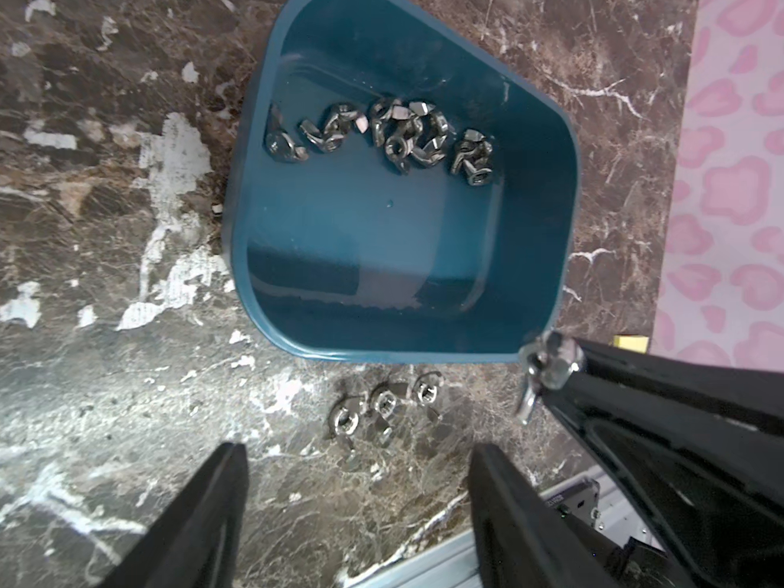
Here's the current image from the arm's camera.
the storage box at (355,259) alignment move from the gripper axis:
left 1 mm and down 41 mm
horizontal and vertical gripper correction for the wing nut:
right 57 mm and up 1 mm
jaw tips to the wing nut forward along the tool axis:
28 mm
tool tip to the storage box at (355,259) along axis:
165 mm
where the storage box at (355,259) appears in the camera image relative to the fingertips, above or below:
above
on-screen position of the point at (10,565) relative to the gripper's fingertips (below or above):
below
